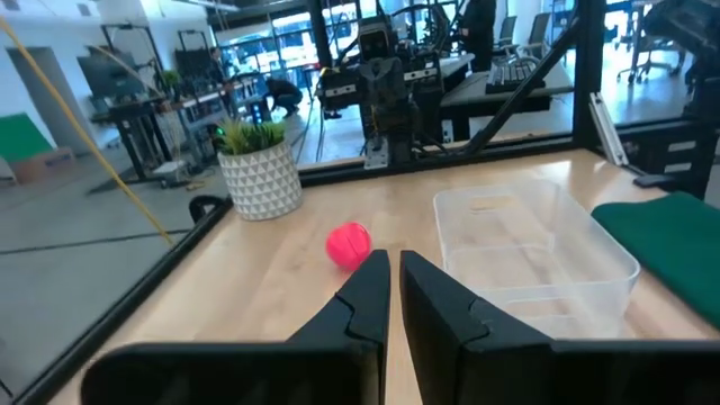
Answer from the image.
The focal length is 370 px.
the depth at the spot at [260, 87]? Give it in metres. 4.700
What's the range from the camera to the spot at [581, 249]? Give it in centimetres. 36.7
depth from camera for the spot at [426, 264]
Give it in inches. 3.7
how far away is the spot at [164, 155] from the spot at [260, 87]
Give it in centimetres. 146.7
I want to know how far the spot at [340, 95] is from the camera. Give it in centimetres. 56.2
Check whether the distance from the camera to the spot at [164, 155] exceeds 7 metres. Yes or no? no
